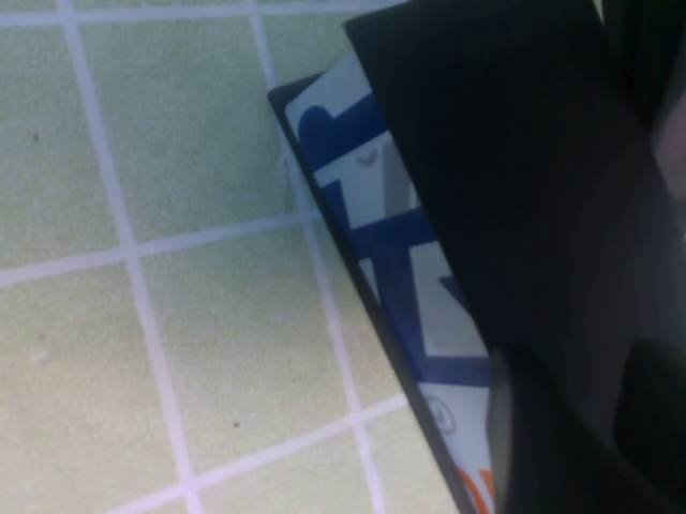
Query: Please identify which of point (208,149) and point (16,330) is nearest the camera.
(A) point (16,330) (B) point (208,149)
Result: (A)
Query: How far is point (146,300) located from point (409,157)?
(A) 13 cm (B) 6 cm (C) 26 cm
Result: (B)
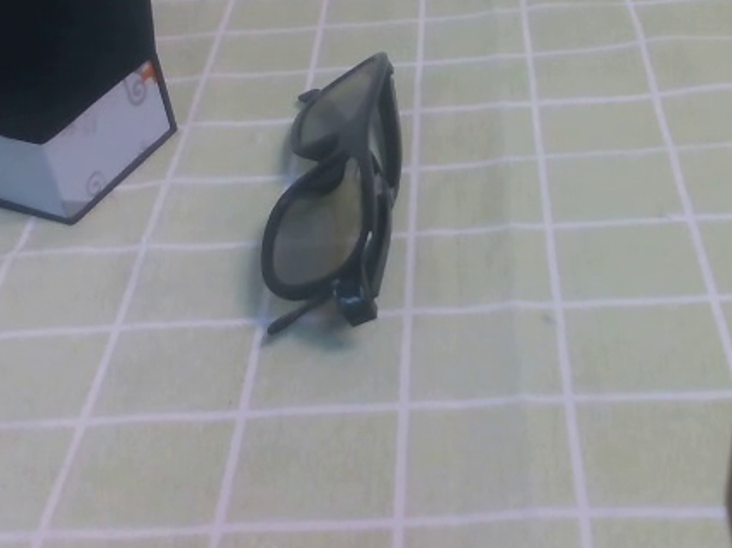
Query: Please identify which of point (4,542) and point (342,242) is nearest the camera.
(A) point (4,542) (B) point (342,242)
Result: (A)
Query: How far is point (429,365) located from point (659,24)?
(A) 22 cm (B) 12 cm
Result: (A)
